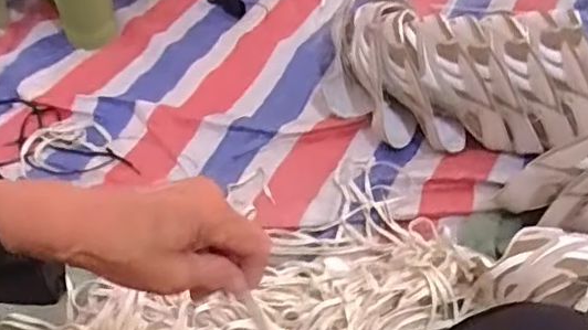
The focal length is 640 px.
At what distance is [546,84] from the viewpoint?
1.028m

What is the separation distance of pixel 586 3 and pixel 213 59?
0.823m

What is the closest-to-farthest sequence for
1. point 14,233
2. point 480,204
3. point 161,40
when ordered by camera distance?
point 14,233
point 480,204
point 161,40

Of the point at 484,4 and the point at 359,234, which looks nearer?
the point at 359,234

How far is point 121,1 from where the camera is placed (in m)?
1.541

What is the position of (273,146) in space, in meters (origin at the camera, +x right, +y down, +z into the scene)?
(-0.034, -0.031, 1.074)

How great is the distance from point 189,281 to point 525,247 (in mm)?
494

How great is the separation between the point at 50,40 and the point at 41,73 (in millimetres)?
166

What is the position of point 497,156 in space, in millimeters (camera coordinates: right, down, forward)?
(331, -14, 1043)

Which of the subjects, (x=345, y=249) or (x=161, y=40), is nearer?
(x=345, y=249)

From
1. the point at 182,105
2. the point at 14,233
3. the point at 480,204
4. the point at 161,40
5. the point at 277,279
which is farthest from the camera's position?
the point at 161,40

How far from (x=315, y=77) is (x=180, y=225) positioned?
89.6 centimetres

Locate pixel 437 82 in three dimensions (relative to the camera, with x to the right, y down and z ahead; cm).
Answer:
(22.6, -13.1, 101.5)

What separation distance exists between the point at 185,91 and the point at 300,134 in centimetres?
24.8

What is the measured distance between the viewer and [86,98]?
3.923 feet

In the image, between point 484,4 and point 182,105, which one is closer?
point 182,105

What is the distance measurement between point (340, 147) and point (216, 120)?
21.9 cm

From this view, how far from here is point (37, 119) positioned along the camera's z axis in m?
1.189

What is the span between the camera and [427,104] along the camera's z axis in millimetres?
1009

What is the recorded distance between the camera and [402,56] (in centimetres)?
102.5

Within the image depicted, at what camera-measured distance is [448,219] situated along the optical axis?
37.90 inches

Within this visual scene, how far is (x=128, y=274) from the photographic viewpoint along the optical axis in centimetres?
34.8

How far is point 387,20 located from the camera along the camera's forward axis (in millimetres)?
1073
